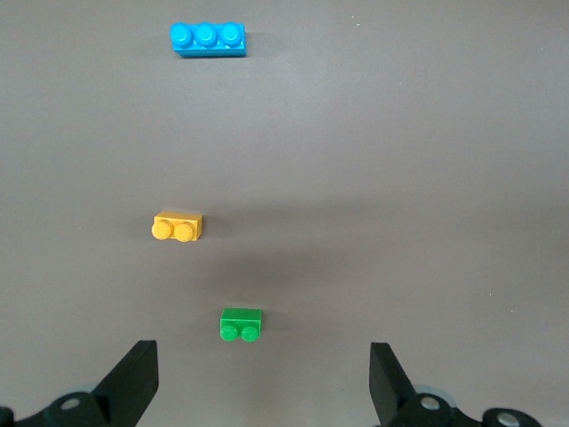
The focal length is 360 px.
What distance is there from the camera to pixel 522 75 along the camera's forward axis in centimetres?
52.7

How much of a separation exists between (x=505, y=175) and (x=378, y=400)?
0.539 meters

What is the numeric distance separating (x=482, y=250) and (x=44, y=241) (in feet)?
2.307

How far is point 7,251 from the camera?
0.562 metres

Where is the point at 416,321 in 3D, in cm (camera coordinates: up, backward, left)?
(-18.5, -61.3, -22.6)

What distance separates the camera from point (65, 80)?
0.510m

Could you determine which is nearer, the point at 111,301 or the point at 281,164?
the point at 281,164

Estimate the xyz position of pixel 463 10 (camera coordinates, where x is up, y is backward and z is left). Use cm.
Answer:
(28.8, -50.5, -25.4)

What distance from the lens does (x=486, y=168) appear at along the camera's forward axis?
0.557 metres

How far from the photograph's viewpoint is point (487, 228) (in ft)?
1.899

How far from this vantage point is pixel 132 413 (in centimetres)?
13.9

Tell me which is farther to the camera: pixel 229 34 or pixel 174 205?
pixel 174 205

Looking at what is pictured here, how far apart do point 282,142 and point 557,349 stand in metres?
0.611

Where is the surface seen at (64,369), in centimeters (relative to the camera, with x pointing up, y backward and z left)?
(-26.7, -61.3, 37.5)

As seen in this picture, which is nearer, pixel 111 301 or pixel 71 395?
pixel 71 395

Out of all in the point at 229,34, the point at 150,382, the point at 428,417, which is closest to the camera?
the point at 428,417

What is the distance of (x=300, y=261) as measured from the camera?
58.2cm

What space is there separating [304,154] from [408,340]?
0.367 m

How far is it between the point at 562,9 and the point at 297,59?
383 mm

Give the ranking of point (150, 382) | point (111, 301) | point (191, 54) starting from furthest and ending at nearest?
point (111, 301) > point (191, 54) > point (150, 382)

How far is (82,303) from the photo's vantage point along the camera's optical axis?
0.587m

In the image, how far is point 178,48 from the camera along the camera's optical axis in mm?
472

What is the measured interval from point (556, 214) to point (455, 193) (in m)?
0.177
